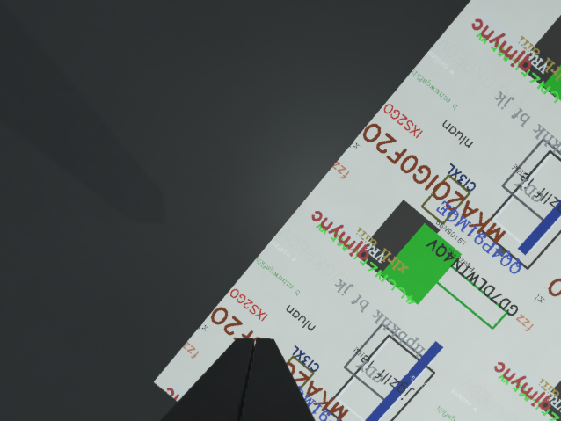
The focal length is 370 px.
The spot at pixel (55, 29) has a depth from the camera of 18 cm.
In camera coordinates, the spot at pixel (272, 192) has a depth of 18 cm.
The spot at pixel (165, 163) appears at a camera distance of 18 cm.
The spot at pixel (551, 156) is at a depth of 18 cm.
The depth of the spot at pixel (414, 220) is 18 cm.
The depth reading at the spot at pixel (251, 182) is 18 cm.
